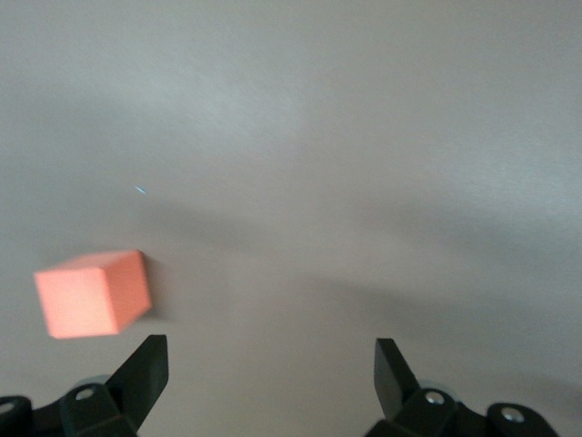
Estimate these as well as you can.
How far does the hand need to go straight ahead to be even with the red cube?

4.3 inches.

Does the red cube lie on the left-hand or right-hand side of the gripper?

Left.

